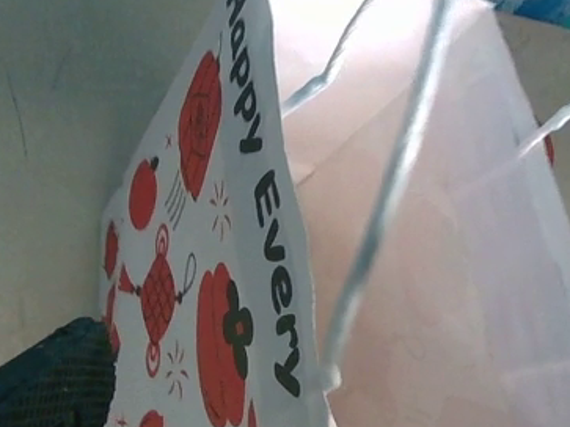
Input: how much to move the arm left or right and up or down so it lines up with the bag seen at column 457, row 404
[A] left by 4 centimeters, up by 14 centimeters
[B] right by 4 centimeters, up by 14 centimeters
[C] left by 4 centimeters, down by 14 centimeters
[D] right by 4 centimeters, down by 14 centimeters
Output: [D] right by 4 centimeters, down by 14 centimeters
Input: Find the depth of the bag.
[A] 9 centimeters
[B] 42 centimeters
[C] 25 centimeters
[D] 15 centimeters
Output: [C] 25 centimeters
